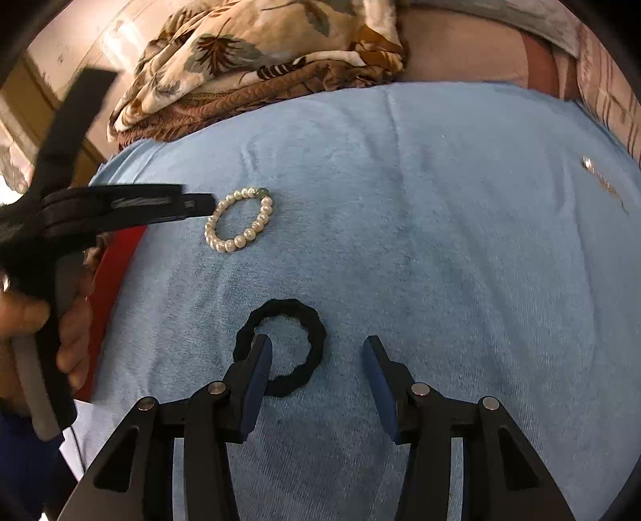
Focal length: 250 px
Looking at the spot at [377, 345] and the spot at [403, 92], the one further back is the spot at [403, 92].
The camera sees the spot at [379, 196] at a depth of 6.8 inches.
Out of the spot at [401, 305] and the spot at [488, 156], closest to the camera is the spot at [401, 305].
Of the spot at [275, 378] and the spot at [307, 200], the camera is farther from the spot at [307, 200].
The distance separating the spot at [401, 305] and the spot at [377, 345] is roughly 1.4 inches.
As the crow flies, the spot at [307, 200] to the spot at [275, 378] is 5.3 inches.
